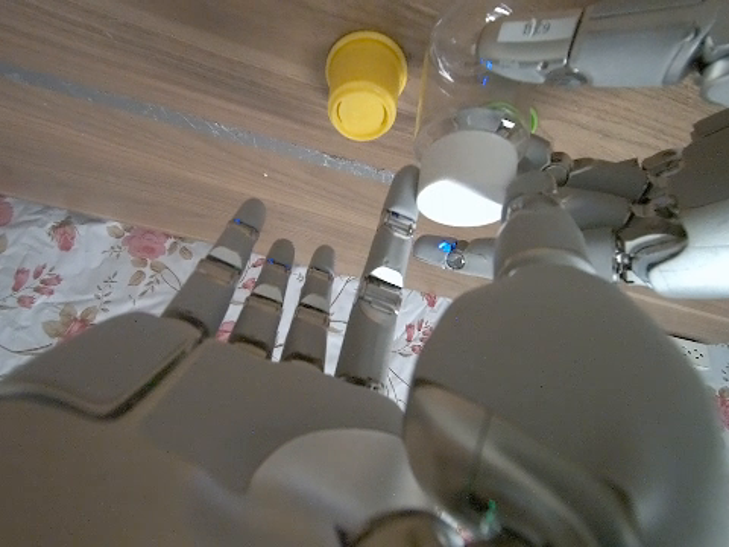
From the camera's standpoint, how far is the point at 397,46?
0.21m

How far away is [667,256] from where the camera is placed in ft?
0.47

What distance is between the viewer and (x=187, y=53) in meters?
0.23

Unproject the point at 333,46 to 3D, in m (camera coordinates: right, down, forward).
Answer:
(-0.021, -0.132, 0.217)

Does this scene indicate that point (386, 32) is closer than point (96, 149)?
Yes

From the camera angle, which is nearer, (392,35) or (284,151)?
(392,35)

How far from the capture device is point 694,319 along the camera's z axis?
621mm

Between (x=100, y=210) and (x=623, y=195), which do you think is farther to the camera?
(x=100, y=210)

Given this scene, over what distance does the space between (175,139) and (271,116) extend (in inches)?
4.02

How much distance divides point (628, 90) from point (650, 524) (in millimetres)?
273

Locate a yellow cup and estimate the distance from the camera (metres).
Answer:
(365, 87), 0.205 metres

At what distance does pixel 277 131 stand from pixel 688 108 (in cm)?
28.9

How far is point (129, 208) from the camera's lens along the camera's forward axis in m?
0.42

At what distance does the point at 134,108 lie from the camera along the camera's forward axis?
0.888 ft

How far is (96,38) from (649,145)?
15.82 inches

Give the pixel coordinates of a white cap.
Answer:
[463, 180]

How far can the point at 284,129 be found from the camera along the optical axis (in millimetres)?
282

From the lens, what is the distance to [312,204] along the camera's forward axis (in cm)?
37.8

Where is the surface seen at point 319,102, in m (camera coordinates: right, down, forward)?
(-0.035, -0.119, 0.256)
